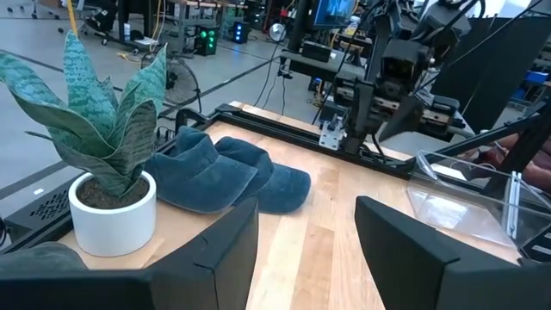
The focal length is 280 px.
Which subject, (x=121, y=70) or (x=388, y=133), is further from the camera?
(x=121, y=70)

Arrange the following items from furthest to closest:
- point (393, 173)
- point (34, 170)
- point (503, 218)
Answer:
point (34, 170) → point (393, 173) → point (503, 218)

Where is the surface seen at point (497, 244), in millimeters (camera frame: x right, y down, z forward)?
(447, 177, 561)

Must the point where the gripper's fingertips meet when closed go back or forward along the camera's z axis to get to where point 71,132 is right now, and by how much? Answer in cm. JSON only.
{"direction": "forward", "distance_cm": 16.0}

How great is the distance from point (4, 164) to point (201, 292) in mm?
2225

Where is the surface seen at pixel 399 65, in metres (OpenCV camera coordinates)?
(0.175, -0.134, 0.399)

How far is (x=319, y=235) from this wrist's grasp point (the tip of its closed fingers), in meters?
0.38

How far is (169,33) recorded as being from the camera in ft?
14.97

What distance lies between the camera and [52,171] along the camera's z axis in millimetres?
1656

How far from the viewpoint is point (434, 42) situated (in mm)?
409

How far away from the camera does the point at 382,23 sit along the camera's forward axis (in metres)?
0.66

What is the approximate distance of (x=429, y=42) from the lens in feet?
1.35

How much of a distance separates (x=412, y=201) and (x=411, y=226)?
60.2 centimetres

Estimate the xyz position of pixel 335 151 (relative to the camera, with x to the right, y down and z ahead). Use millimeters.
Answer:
(150, -18, 729)

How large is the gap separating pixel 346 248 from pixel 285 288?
0.455 ft

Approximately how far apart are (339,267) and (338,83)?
288 millimetres

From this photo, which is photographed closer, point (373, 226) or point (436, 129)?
point (373, 226)

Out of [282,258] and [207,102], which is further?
[207,102]

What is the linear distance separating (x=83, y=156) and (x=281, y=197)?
303mm

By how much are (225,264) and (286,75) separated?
1210 mm

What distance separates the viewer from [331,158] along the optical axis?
72.1 cm

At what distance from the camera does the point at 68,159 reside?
275 mm

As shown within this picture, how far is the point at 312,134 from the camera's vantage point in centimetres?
78.7

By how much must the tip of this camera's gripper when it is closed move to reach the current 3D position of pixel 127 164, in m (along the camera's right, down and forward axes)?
(-0.175, -0.012, 0.195)

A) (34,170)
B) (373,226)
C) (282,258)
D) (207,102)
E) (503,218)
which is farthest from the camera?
(207,102)

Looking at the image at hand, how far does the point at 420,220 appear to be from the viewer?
0.57m

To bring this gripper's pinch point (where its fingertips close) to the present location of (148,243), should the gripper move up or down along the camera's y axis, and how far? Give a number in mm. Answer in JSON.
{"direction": "down", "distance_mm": 96}
